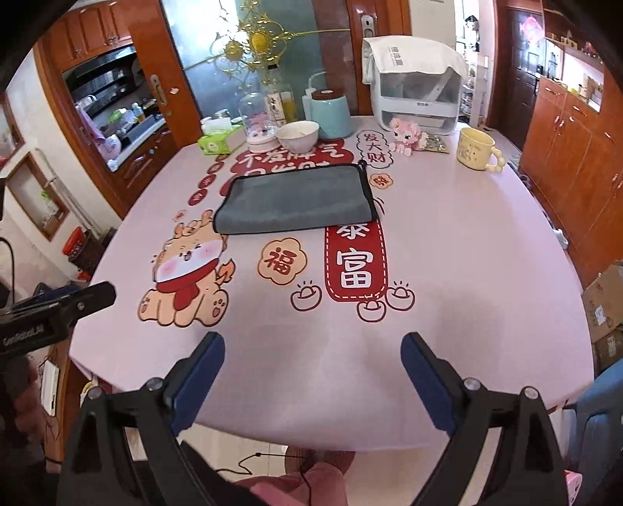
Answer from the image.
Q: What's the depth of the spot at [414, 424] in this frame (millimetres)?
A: Close to 216 millimetres.
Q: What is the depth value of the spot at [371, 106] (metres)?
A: 0.666 metres.
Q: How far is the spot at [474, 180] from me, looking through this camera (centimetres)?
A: That's 43.0 centimetres.
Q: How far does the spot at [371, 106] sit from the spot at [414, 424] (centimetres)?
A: Estimated: 86.9 centimetres.
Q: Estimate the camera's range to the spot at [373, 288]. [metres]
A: I'd estimate 0.327 metres.
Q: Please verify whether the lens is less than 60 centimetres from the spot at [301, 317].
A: Yes
